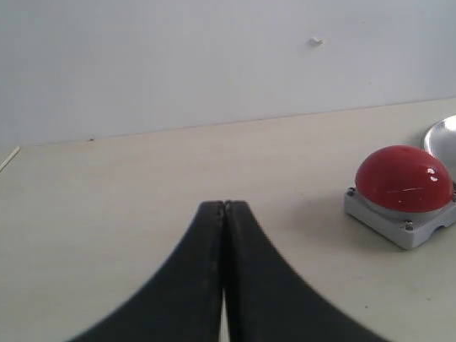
which way to nudge the arm for the red button at <400, 177>, left or right -> right
In the approach direction, what's the distance between the fingertips and the red button at <400, 177>? -> 25.6 centimeters
